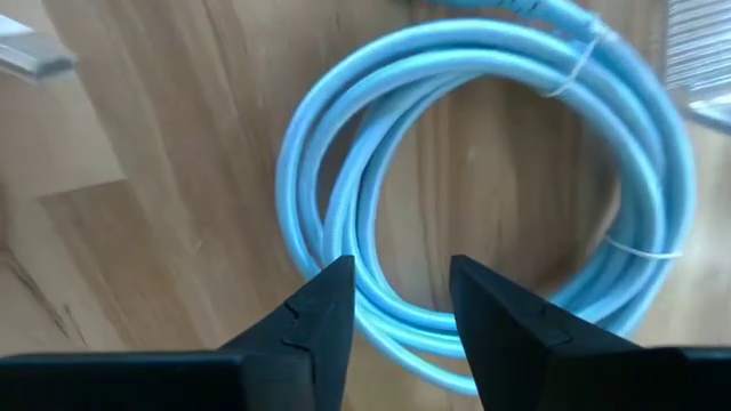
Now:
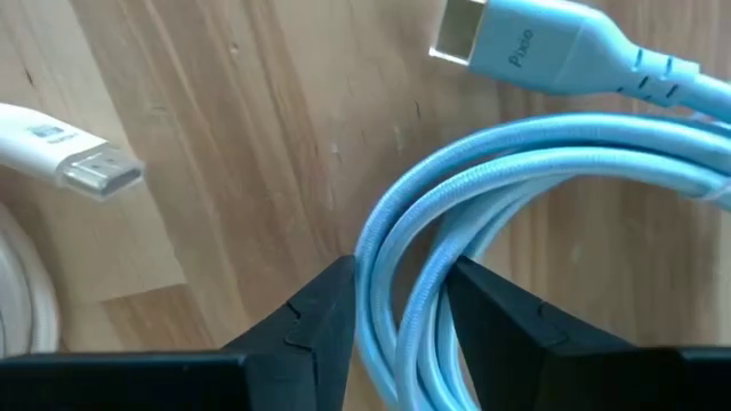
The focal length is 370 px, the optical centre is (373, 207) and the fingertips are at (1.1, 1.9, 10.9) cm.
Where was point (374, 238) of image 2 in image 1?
[301, 134]
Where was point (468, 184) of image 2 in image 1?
[387, 79]
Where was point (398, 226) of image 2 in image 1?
[324, 122]
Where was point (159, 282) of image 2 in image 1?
[97, 177]
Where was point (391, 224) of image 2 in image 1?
[317, 118]
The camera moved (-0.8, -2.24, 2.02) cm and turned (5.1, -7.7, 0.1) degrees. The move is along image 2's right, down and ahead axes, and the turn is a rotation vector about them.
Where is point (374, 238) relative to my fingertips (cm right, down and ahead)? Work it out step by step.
Match in image 1: (301, 134)
Lens distortion: small
Without the rotation = (301, 134) rotated by (-5.1, 7.7, -0.1) degrees = (352, 169)
Disparity in y = 169 - 238 = -69 px
Pixels from centre = 169 - 207 = -38 px
Depth = (focal length * move down - pixels from centre * move ahead) / disparity = (370 * (-2.24) - (-38) * 2.02) / (-69) = (-828.8 - (-76.76)) / (-69) = -752.04 / (-69) = 10.9 cm
Right of the camera = (x - centre x) * depth / focal length = (374 - 373) * 10.9 / 370 = 0.0 cm
Down from the camera = (y - centre y) * depth / focal length = (238 - 207) * 10.9 / 370 = 0.9 cm
From the fingertips = (right, down, depth) - fingertips = (0.0, 0.9, 10.9) - (1.1, 1.9, 10.9) = (-1.1, -1.0, 0.0) cm
Would the fingertips close on that exact spot? yes
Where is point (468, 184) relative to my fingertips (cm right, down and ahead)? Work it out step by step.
Match in image 1: (387, 79)
Lens distortion: small
Without the rotation = (387, 79) rotated by (-5.1, 7.7, -0.1) degrees = (436, 113)
Disparity in y = 113 - 184 = -71 px
Pixels from centre = 113 - 207 = -94 px
Depth = (focal length * move down - pixels from centre * move ahead) / disparity = (370 * (-2.24) - (-94) * 2.02) / (-71) = (-828.8 - (-189.88)) / (-71) = -638.92 / (-71) = 9.0 cm
Right of the camera = (x - centre x) * depth / focal length = (468 - 373) * 9.0 / 370 = 2.3 cm
Down from the camera = (y - centre y) * depth / focal length = (184 - 207) * 9.0 / 370 = -0.6 cm
From the fingertips = (right, down, depth) - fingertips = (2.3, -0.6, 9.0) - (1.1, 1.9, 10.9) = (1.2, -2.5, -1.9) cm
Would the fingertips close on that exact spot? no
